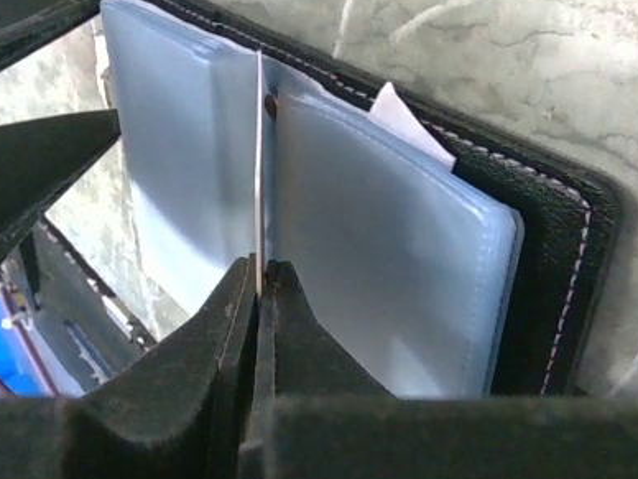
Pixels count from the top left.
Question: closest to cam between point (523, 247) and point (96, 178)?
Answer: Point (523, 247) is nearer the lens.

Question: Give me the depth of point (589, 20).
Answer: I'd estimate 9.5 cm.

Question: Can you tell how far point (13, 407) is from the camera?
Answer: Its depth is about 3.3 cm.

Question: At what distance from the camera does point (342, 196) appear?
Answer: 14.2 cm or so.

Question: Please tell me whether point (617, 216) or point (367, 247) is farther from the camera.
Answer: Point (367, 247) is more distant.

